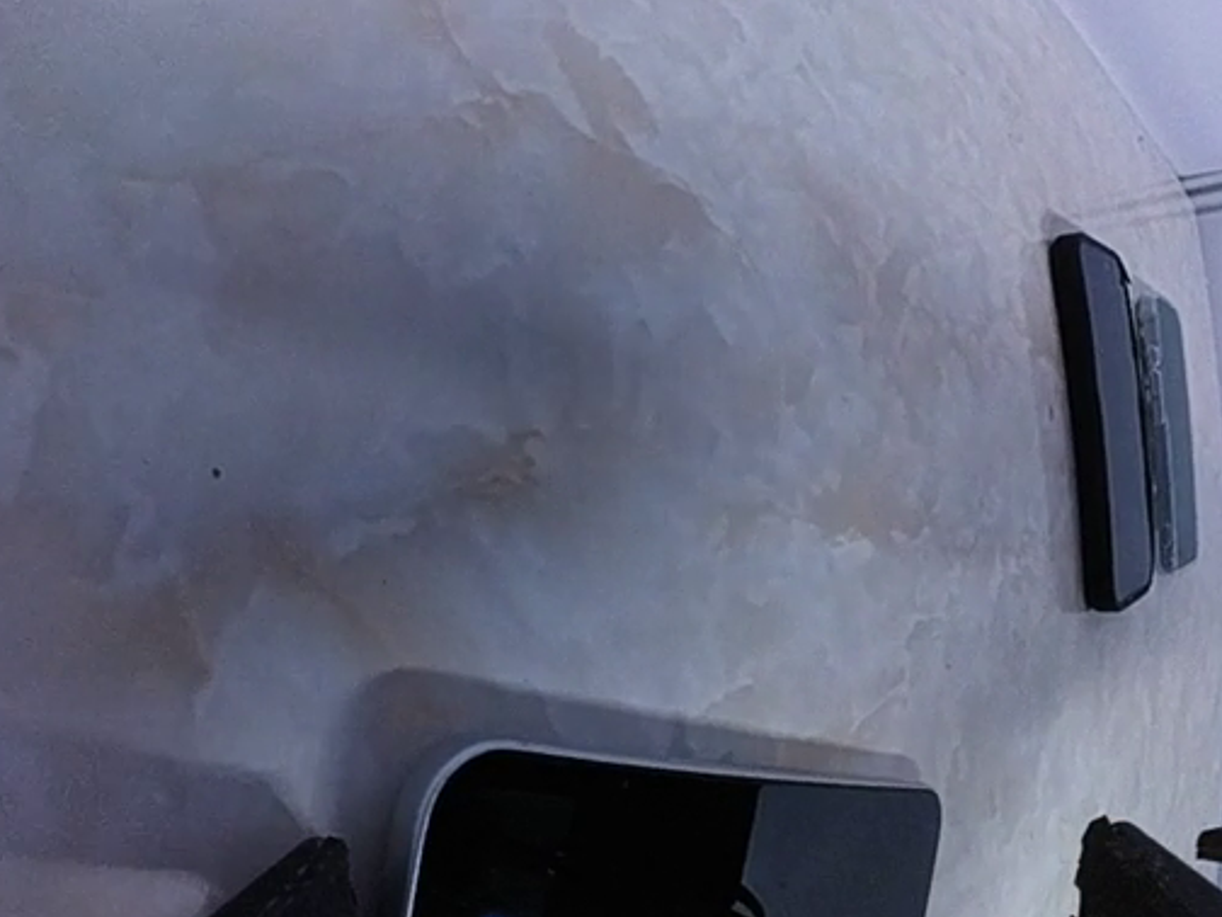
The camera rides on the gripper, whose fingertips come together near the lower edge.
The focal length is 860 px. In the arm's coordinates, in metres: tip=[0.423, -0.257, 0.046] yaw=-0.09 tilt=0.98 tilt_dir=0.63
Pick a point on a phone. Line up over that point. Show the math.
Phone: pixel (1087, 270)
Going straight down, the gripper lands at: (544, 833)
Gap right in the image ≈ 0.247 m
Gap up in the image ≈ 0.149 m
Image right, in the arm's axes = (cos(yaw), sin(yaw)) = (cos(-0.09), sin(-0.09)) = (0.996, -0.090)
Image up, in the arm's axes = (-sin(yaw), cos(yaw)) = (0.090, 0.996)
Move = gap right × image right + gap up × image up = 0.247 × (0.996, -0.090) + 0.149 × (0.090, 0.996) = (0.259, 0.126) m
Target = tip + move = (0.423, -0.257) + (0.259, 0.126) = (0.682, -0.131) m
Length of the move = √(0.259² + 0.126²) = 0.288 m
Lined up to begin with (within 0.02 m)? 0.288 ≥ 0.02, so no
